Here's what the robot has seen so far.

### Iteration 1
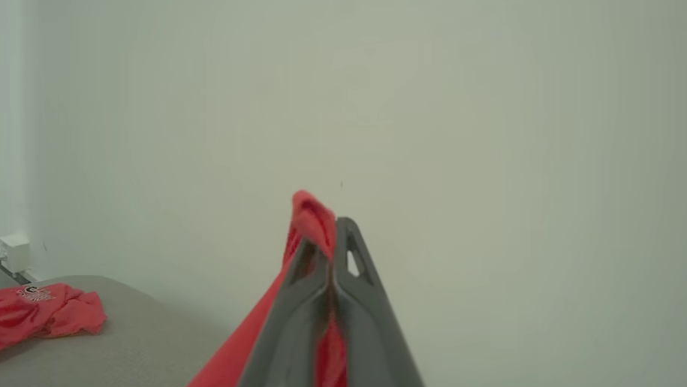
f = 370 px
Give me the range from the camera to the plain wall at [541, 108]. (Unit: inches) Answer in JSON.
{"answer_in": 17.1}
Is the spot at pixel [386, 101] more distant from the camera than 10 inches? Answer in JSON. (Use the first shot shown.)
{"answer": true}
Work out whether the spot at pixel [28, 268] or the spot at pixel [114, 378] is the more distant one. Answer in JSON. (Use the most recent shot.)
{"answer": "spot at pixel [28, 268]"}

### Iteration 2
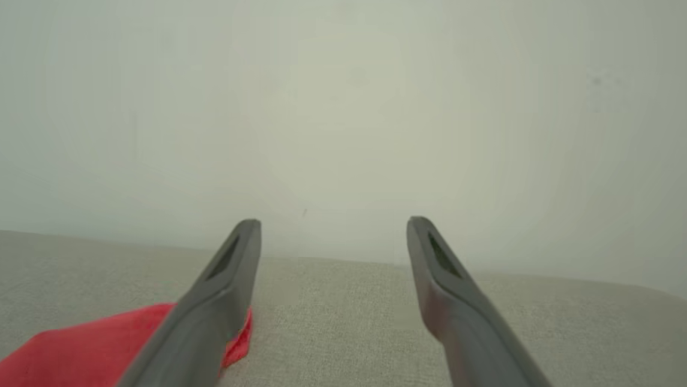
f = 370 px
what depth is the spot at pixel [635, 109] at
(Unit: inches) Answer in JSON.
{"answer_in": 17.6}
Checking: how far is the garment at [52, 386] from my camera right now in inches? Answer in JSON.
{"answer_in": 7.6}
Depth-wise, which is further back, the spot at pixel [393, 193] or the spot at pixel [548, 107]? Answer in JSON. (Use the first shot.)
{"answer": "spot at pixel [393, 193]"}
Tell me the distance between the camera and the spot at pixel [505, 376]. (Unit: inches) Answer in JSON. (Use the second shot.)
{"answer_in": 2.4}
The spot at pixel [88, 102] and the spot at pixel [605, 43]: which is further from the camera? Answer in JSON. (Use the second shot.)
{"answer": "spot at pixel [88, 102]"}
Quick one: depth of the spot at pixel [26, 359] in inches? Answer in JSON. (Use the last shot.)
{"answer_in": 7.3}
